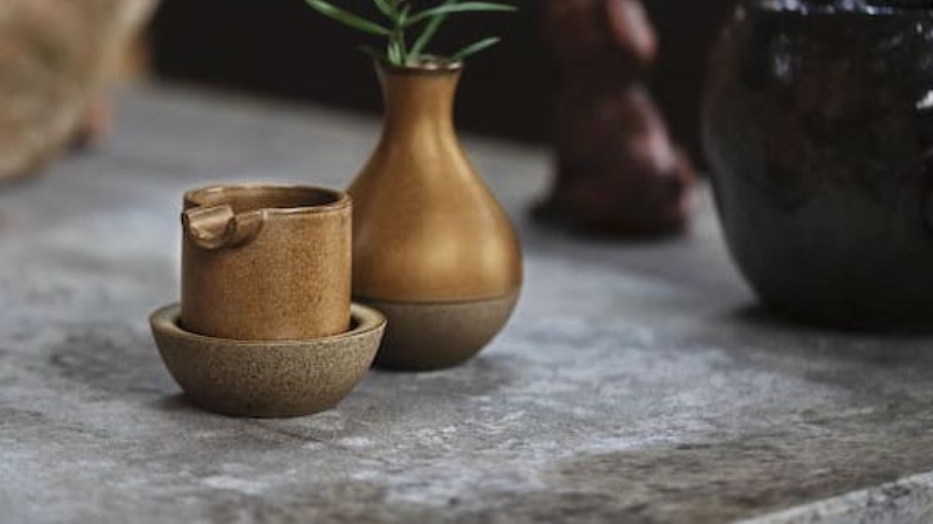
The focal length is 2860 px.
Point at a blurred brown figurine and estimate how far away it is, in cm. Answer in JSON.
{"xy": [610, 119], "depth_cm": 136.5}
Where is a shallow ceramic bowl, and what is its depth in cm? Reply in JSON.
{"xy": [268, 366], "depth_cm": 100.6}
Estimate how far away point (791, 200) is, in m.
1.142
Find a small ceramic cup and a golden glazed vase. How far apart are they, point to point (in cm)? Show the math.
Small ceramic cup: at (266, 262), depth ≈ 100.6 cm
Golden glazed vase: at (431, 230), depth ≈ 107.5 cm
Difference in the image plane ≈ 6.0 cm
Depth difference = 107.5 - 100.6 = 6.9 cm
Total distance = √(difference in the image plane² + depth difference²) = √(6.0² + 6.9²) = 9.1 cm
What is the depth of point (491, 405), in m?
1.057
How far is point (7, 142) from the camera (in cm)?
148.7
